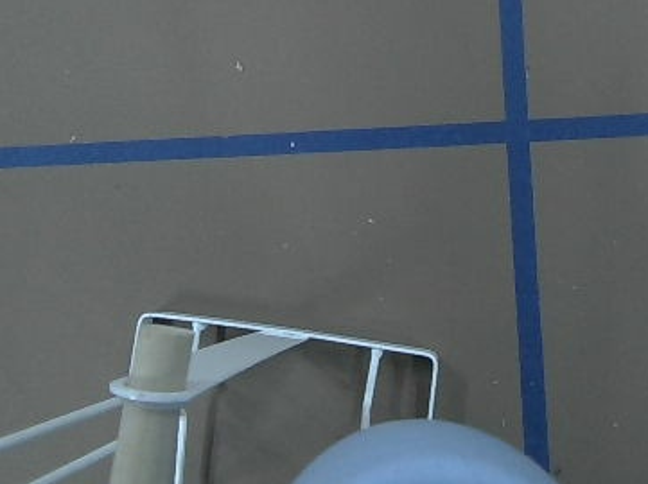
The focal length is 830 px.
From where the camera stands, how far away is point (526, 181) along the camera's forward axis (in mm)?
359

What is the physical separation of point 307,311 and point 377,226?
0.159 ft

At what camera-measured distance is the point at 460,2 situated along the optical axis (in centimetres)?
36.6

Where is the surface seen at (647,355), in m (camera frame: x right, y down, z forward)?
(0.136, 0.048, 0.349)

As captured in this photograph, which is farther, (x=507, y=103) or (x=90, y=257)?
(x=90, y=257)

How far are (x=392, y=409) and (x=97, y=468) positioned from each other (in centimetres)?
13.5

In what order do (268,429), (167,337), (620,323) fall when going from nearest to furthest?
(167,337) < (620,323) < (268,429)

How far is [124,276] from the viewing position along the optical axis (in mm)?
388

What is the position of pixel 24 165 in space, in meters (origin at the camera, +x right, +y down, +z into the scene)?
(-0.141, -0.036, 0.399)

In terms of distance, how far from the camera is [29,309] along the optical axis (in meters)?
0.395

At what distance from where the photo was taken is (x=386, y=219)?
36.9 centimetres

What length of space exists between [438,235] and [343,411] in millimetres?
87

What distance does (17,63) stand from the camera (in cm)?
40.1

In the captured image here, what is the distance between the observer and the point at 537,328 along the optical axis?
0.356 metres

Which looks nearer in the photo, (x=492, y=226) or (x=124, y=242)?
(x=492, y=226)

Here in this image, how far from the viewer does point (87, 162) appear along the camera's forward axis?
1.291 feet

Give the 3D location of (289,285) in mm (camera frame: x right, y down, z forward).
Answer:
(-15, 19, 375)

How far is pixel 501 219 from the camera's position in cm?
36.0

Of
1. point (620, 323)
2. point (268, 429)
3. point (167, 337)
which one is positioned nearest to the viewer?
point (167, 337)

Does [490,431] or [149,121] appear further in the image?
[149,121]

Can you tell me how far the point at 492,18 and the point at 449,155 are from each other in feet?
0.212

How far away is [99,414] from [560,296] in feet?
0.687

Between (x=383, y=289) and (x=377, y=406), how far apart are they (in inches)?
1.96
